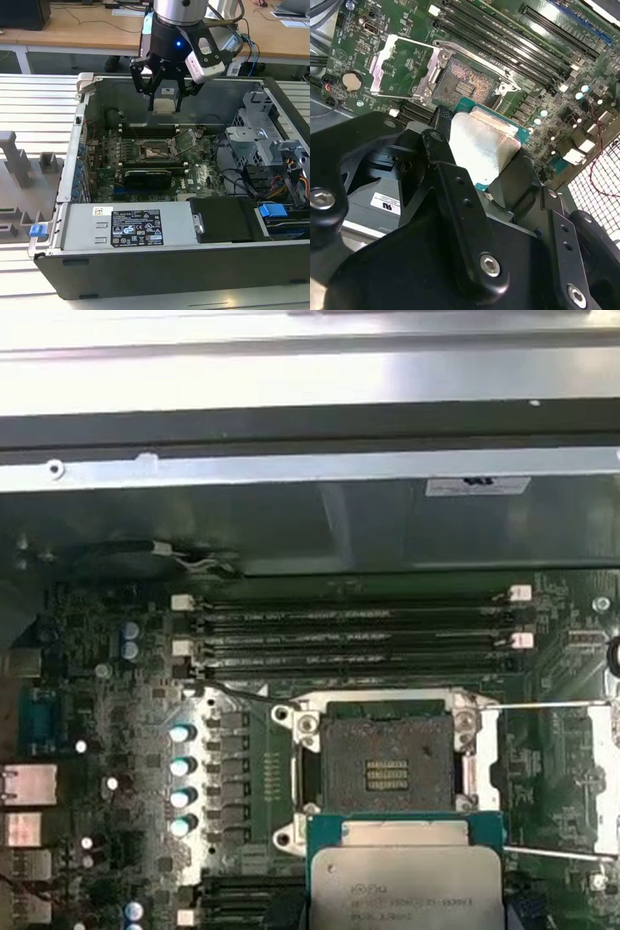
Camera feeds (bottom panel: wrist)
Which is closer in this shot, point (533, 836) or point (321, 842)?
point (321, 842)

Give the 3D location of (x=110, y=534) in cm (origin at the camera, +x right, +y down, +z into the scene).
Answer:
(-7.3, -3.1, 25.8)

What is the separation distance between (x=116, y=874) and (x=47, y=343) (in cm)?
26.2

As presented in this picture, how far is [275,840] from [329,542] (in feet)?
0.437

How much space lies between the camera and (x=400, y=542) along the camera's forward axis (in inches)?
10.42

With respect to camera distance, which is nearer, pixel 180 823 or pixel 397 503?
pixel 397 503

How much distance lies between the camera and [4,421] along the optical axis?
0.571 feet

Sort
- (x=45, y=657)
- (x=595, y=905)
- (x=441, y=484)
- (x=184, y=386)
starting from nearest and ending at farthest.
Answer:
(x=441, y=484) < (x=595, y=905) < (x=45, y=657) < (x=184, y=386)

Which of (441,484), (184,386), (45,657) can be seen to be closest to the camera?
(441,484)

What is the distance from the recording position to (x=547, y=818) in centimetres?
28.9

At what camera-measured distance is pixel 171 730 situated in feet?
0.994

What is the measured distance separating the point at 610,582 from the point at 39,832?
27.0 cm

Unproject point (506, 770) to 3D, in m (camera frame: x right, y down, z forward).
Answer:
(0.087, 0.067, 0.293)

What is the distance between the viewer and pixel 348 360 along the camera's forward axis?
34.3 centimetres

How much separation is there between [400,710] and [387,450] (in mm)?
159

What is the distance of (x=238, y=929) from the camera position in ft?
0.952

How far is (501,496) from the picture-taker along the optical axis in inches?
8.34

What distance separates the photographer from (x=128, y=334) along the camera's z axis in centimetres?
35.5

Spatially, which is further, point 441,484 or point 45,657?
point 45,657

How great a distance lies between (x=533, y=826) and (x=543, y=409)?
196 mm

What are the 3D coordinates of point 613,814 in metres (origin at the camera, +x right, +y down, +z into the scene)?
(0.135, 0.086, 0.286)

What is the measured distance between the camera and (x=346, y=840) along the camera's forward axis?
15.2 cm

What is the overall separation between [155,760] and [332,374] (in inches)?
8.07
